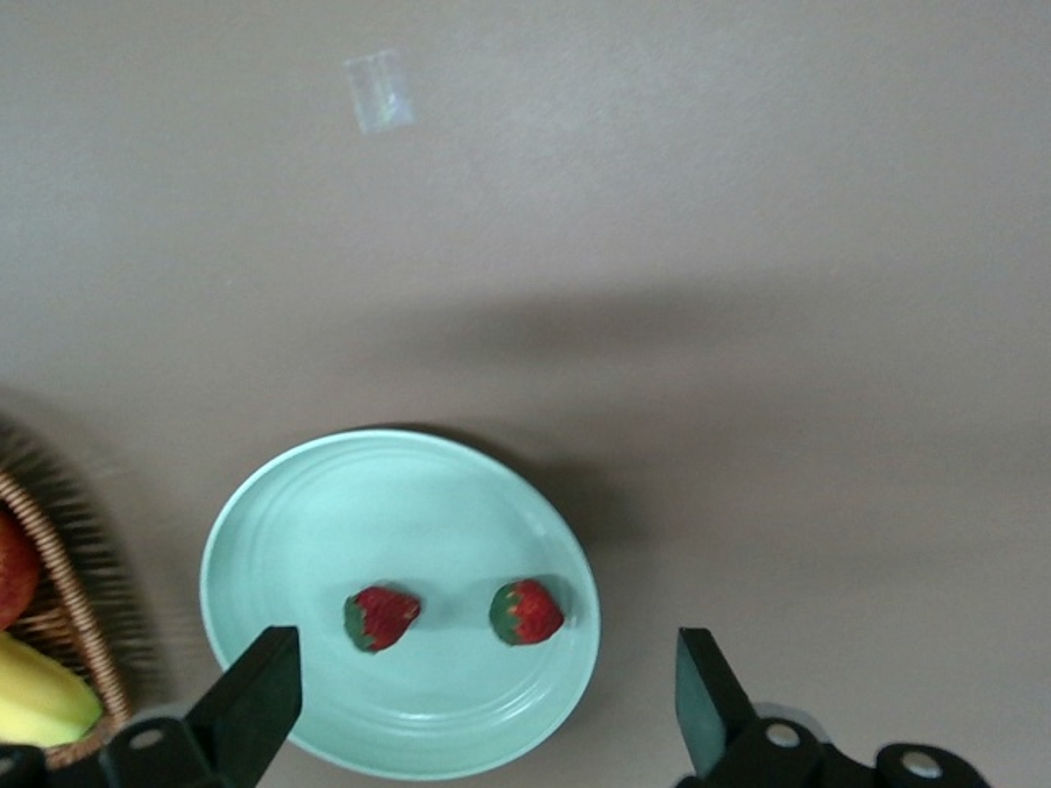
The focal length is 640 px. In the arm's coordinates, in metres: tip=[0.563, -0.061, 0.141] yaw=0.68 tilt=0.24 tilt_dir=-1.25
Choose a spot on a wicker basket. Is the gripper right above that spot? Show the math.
Wicker basket: pixel (66, 577)
Where the gripper would land: (534, 435)
Gap right in the picture ≈ -0.226 m
Gap up in the picture ≈ -0.063 m
Picture right, in the arm's axes = (cos(yaw), sin(yaw)) = (cos(0.68), sin(0.68)) = (0.778, 0.629)
Picture up, in the arm's axes = (-sin(yaw), cos(yaw)) = (-0.629, 0.778)
Move = gap right × picture right + gap up × picture up = -0.226 × (0.778, 0.629) + (-0.063) × (-0.629, 0.778) = (-0.136, -0.191) m
Target = tip + move = (0.563, -0.061) + (-0.136, -0.191) = (0.427, -0.252) m
Distance to move = √((-0.136)² + (-0.191)²) = 0.234 m
Lined up (within 0.02 m)? 0.234 ≥ 0.02, so no
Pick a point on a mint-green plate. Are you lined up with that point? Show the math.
Mint-green plate: pixel (329, 491)
Where the gripper would land: (534, 435)
Gap right in the picture ≈ -0.102 m
Gap up in the picture ≈ -0.029 m
Picture right, in the arm's axes = (cos(yaw), sin(yaw)) = (cos(0.68), sin(0.68)) = (0.778, 0.629)
Picture up, in the arm's axes = (-sin(yaw), cos(yaw)) = (-0.629, 0.778)
Move = gap right × picture right + gap up × picture up = -0.102 × (0.778, 0.629) + (-0.029) × (-0.629, 0.778) = (-0.061, -0.087) m
Target = tip + move = (0.563, -0.061) + (-0.061, -0.087) = (0.502, -0.148) m
Distance to move = √((-0.061)² + (-0.087)²) = 0.106 m
Lined up (within 0.02 m)? 0.106 ≥ 0.02, so no
